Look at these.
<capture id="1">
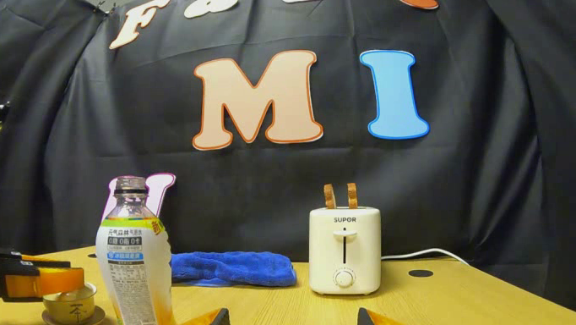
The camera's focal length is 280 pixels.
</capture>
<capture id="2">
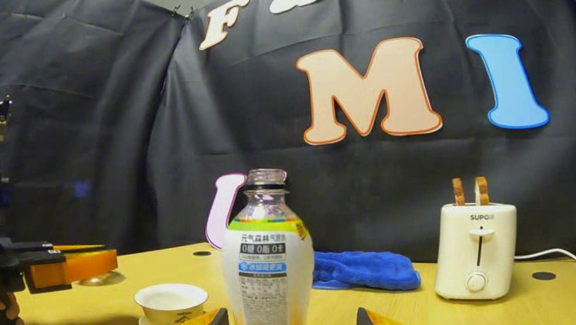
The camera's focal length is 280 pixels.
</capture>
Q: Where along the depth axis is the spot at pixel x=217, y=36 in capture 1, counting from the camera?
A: Roughly 873 mm.
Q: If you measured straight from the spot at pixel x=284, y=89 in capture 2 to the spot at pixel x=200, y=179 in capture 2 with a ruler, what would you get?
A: Roughly 480 mm.
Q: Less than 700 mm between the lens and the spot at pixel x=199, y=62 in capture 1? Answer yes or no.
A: No.
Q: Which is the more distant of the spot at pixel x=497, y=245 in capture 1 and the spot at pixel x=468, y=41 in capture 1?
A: The spot at pixel x=468, y=41 in capture 1.
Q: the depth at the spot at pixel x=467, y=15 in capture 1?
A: Roughly 667 mm.
